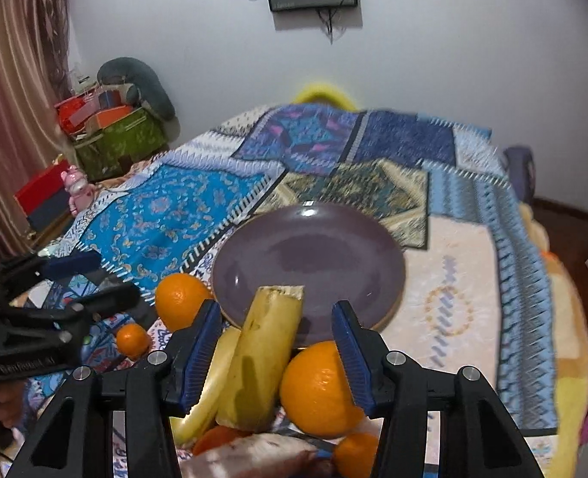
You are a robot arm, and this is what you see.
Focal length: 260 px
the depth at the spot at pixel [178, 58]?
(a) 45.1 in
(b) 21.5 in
a

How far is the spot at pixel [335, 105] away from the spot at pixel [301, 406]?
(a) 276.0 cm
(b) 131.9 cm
b

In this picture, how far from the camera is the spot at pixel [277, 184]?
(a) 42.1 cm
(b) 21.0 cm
a

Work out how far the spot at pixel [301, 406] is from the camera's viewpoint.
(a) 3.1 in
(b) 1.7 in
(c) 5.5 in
c

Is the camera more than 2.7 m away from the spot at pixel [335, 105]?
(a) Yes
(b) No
b

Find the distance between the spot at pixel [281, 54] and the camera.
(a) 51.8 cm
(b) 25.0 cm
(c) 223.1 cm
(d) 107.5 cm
d

